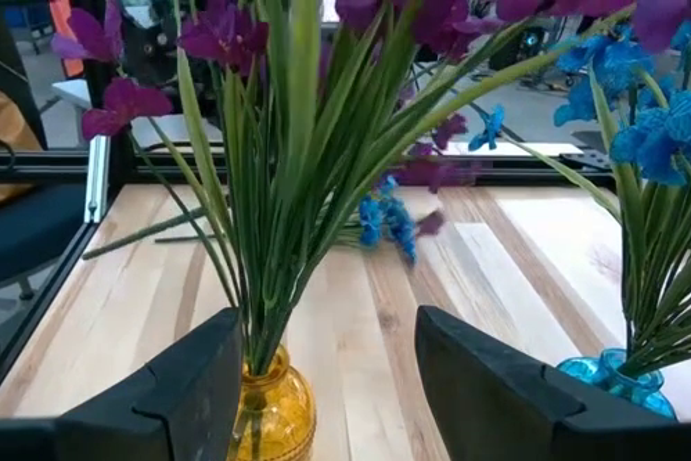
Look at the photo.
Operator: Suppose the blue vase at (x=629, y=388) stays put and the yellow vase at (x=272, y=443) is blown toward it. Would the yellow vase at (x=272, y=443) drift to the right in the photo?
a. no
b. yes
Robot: b.
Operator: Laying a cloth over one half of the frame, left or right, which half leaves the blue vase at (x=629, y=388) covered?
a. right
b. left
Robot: a.
